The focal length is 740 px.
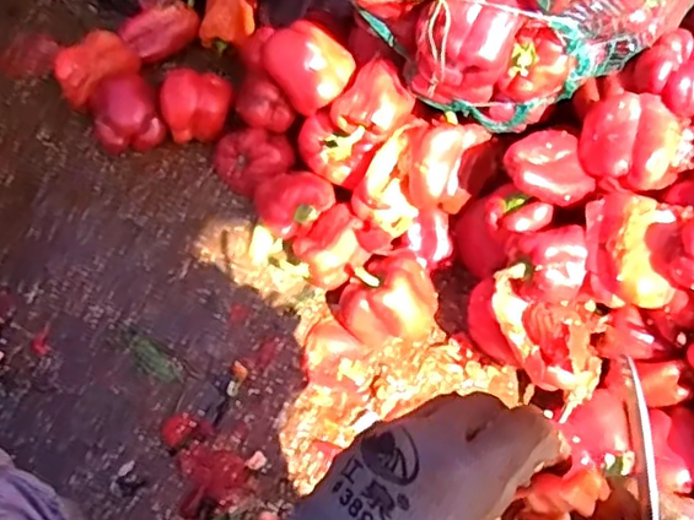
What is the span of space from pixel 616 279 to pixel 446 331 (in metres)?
0.23

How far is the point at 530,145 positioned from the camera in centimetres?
74.2

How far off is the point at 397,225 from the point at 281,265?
14.9 centimetres

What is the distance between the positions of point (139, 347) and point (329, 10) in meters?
0.50

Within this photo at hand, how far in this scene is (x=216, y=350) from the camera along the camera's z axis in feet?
2.74

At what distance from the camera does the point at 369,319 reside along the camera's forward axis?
0.81 m

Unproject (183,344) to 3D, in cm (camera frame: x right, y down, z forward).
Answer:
(-18.1, 9.4, 84.0)

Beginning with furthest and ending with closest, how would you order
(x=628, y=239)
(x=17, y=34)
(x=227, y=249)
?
(x=17, y=34) > (x=227, y=249) > (x=628, y=239)

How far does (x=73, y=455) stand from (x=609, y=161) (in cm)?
62.0

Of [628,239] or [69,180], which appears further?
[69,180]

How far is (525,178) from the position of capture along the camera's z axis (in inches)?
27.83

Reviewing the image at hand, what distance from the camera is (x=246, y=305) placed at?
0.86m

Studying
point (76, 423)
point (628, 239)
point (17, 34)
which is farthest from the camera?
point (17, 34)

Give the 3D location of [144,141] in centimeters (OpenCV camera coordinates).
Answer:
(-25.6, -15.1, 95.6)

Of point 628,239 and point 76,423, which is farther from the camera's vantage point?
point 76,423

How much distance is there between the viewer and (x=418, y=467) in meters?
0.27

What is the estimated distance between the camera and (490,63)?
27.71 inches

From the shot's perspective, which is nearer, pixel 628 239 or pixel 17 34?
pixel 628 239

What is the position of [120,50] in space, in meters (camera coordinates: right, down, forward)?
(-0.299, -0.279, 1.001)

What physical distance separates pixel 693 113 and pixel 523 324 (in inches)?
10.52

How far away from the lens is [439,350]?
81.9 cm

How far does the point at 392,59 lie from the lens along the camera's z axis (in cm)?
81.2

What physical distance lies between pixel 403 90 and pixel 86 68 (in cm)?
41.9
